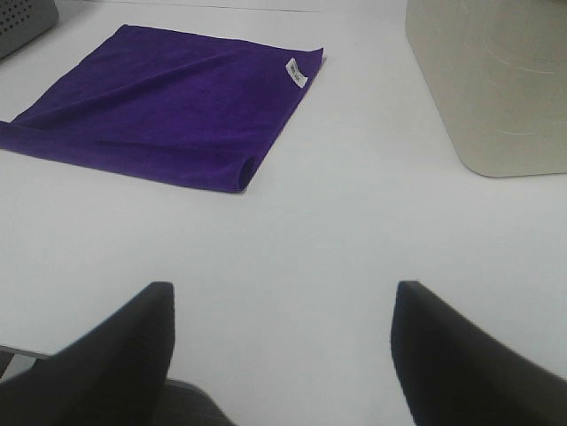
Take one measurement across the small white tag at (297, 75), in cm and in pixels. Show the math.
Actual size ~ 3.6 cm
Endpoints: (289, 62), (304, 85)
Apparent size = sqrt((304 - 289)**2 + (85 - 62)**2) = 27 px
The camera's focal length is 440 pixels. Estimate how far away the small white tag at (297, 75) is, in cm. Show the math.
Depth = focal length * actual size / apparent size = 440 * 3.6 / 27 = 58.7 cm
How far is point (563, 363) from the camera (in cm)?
32.4
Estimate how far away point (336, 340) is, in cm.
33.6
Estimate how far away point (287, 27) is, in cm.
66.4
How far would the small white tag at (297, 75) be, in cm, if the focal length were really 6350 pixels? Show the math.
Depth = focal length * actual size / apparent size = 6350 * 3.6 / 27 = 846.7 cm
